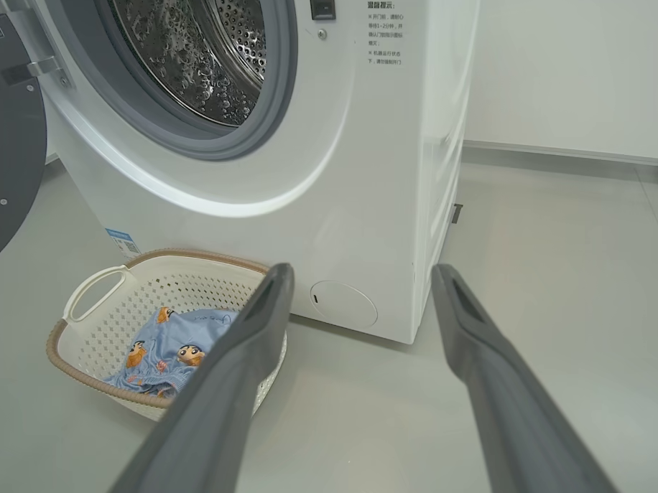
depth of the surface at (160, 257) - 23 inches
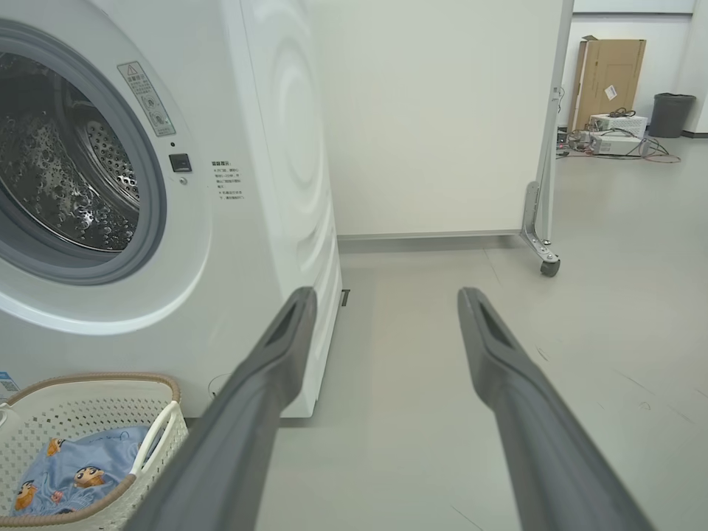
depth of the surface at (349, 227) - 45 inches
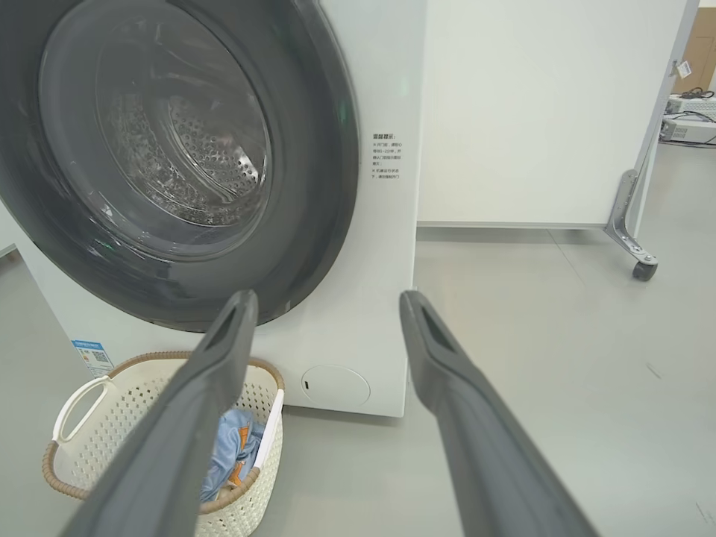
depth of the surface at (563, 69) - 34 inches
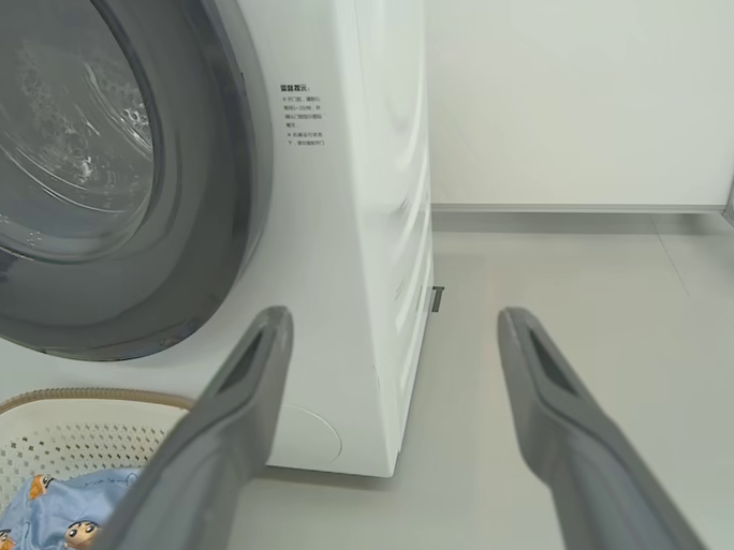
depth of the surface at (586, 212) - 45 inches
